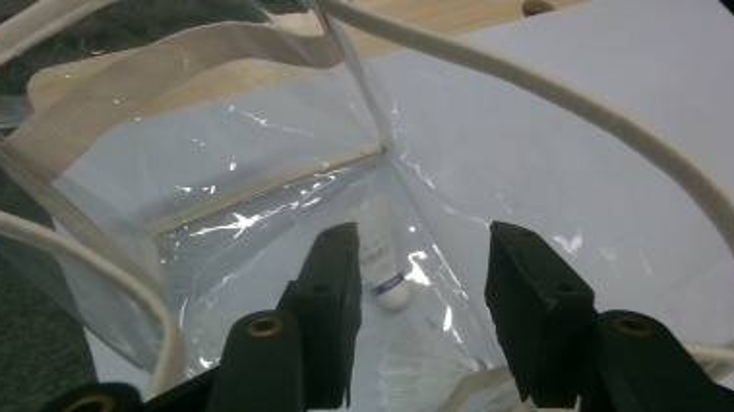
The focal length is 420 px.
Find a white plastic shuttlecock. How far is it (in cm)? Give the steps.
Location: (425, 364)
Edges: (397, 331), (444, 398)
Span in the image = sqrt((444 - 397)^2 + (398 - 331)^2) = 82 px
Actual span: about 5.7 cm
Distance from the camera = focal length * actual span / span in the image = 420 * 5.7 / 82 = 29.2 cm
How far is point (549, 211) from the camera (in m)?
0.38
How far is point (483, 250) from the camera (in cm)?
34.9
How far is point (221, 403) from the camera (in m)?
0.05
